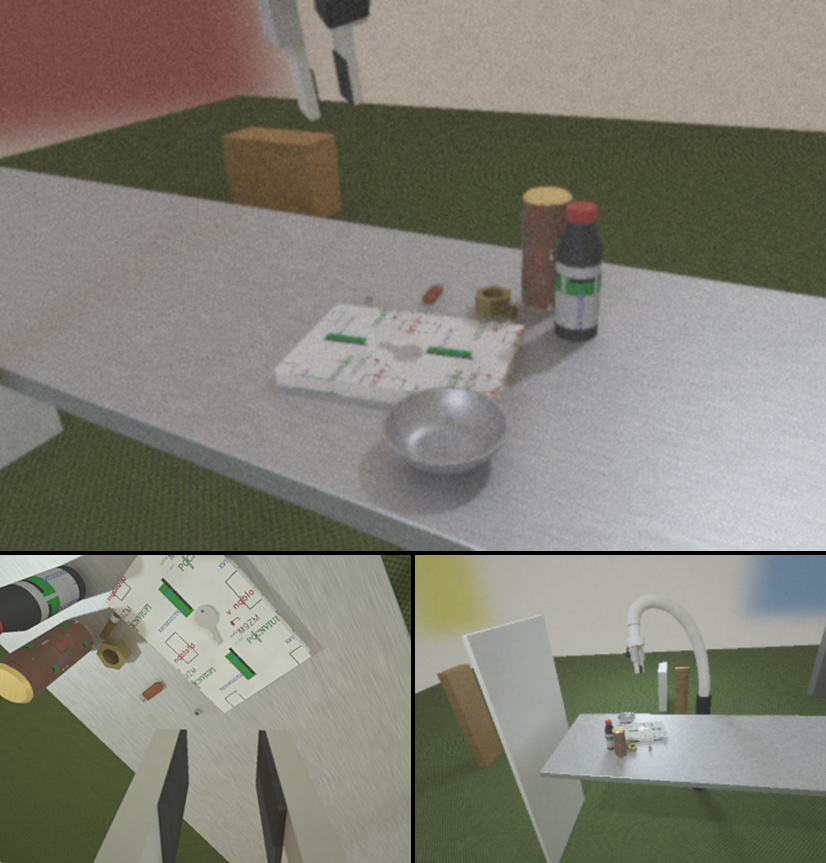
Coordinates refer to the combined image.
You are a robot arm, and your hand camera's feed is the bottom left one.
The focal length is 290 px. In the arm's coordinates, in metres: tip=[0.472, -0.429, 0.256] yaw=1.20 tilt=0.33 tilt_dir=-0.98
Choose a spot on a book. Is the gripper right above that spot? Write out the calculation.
Book: at (240, 626)
Going straight down, the gripper lands at: (275, 565)
Error right in the image: about -0.033 m
Error up in the image: about -0.065 m
Image right, in the arm's axes = (cos(yaw), sin(yaw)) = (cos(1.20), sin(1.20)) = (0.362, 0.932)
Image up, in the arm's axes = (-sin(yaw), cos(yaw)) = (-0.932, 0.362)
Move = error right * image right + error up * image up = -0.033 * (0.362, 0.932) + (-0.065) * (-0.932, 0.362) = (0.049, -0.054) m
Target = tip + move = (0.472, -0.429) + (0.049, -0.054) = (0.521, -0.483) m
Distance to move = sqrt(0.049^2 + (-0.054)^2) = 0.073 m
Lined up (within 0.02 m)? 0.073 >= 0.02, so no
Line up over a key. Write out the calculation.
Key: at (207, 621)
Going straight down, the gripper lands at: (275, 565)
Error right in the image: about -0.071 m
Error up in the image: about -0.060 m
Image right, in the arm's axes = (cos(yaw), sin(yaw)) = (cos(1.20), sin(1.20)) = (0.362, 0.932)
Image up, in the arm's axes = (-sin(yaw), cos(yaw)) = (-0.932, 0.362)
Move = error right * image right + error up * image up = -0.071 * (0.362, 0.932) + (-0.060) * (-0.932, 0.362) = (0.030, -0.088) m
Target = tip + move = (0.472, -0.429) + (0.030, -0.088) = (0.502, -0.517) m
Distance to move = sqrt(0.030^2 + (-0.088)^2) = 0.093 m
Lined up before moving (within 0.02 m)? 0.093 >= 0.02, so no
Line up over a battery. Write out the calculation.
Battery: at (109, 626)
Going straight down, the gripper lands at: (275, 565)
Error right in the image: about -0.209 m
Error up in the image: about -0.083 m
Image right, in the arm's axes = (cos(yaw), sin(yaw)) = (cos(1.20), sin(1.20)) = (0.362, 0.932)
Image up, in the arm's axes = (-sin(yaw), cos(yaw)) = (-0.932, 0.362)
Move = error right * image right + error up * image up = -0.209 * (0.362, 0.932) + (-0.083) * (-0.932, 0.362) = (0.002, -0.225) m
Target = tip + move = (0.472, -0.429) + (0.002, -0.225) = (0.474, -0.654) m
Distance to move = sqrt(0.002^2 + (-0.225)^2) = 0.225 m
Lined up before moving (within 0.02 m)? 0.225 >= 0.02, so no
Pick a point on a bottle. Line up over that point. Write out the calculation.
Bottle: at (39, 598)
Going straight down, the gripper lands at: (275, 565)
Error right in the image: about -0.240 m
Error up in the image: about -0.027 m
Image right, in the arm's axes = (cos(yaw), sin(yaw)) = (cos(1.20), sin(1.20)) = (0.362, 0.932)
Image up, in the arm's axes = (-sin(yaw), cos(yaw)) = (-0.932, 0.362)
Move = error right * image right + error up * image up = -0.240 * (0.362, 0.932) + (-0.027) * (-0.932, 0.362) = (-0.062, -0.233) m
Target = tip + move = (0.472, -0.429) + (-0.062, -0.233) = (0.410, -0.662) m
Distance to move = sqrt((-0.062)^2 + (-0.233)^2) = 0.241 m
Lined up before moving (within 0.02 m)? 0.241 >= 0.02, so no
